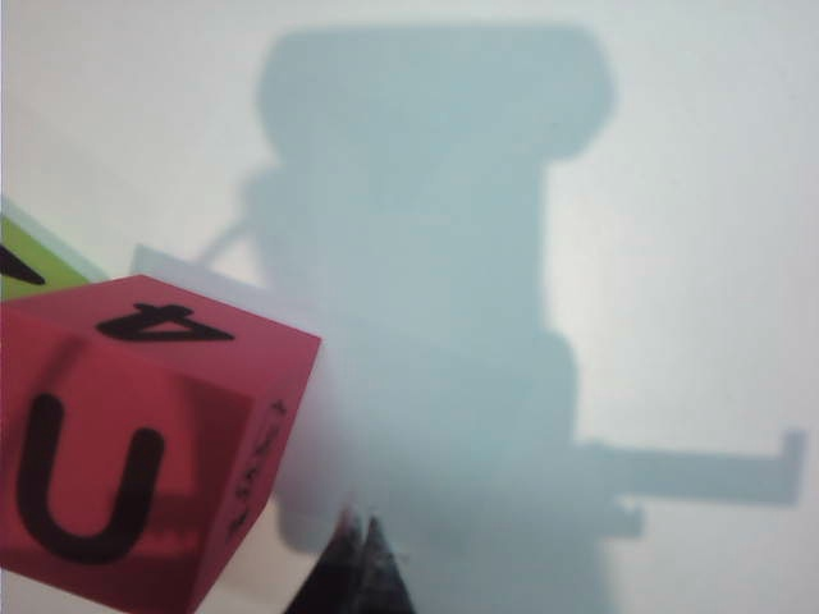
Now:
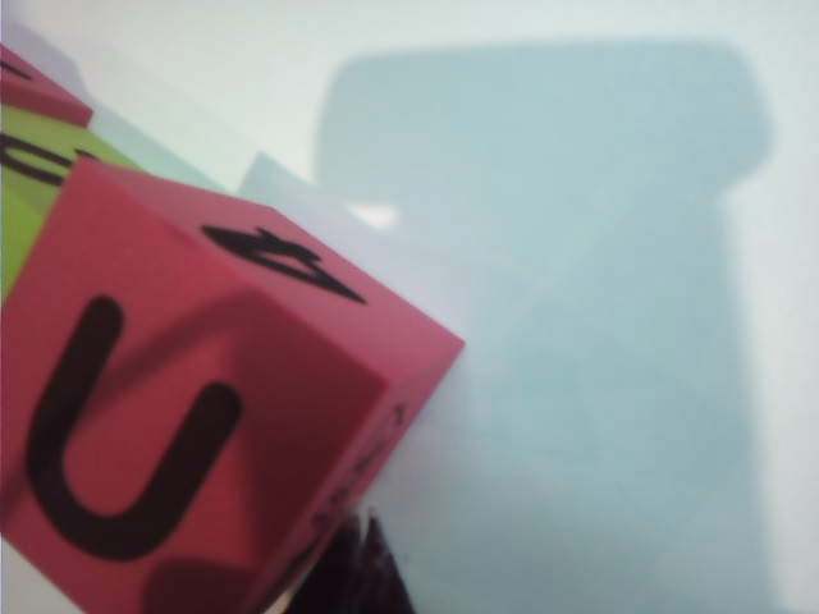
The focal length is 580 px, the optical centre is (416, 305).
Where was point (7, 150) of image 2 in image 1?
out of view
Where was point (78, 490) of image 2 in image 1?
moved
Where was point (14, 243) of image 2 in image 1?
out of view
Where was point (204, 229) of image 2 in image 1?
on the gripper
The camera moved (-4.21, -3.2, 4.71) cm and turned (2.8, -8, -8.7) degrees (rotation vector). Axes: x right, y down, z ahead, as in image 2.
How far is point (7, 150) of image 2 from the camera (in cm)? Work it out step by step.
Same point in image 1: out of view, so can't triangulate
Estimated depth ≈ 9.6 cm
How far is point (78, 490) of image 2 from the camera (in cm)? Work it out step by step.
Same point in image 1: it moved, so can't triangulate
Estimated depth ≈ 7.7 cm
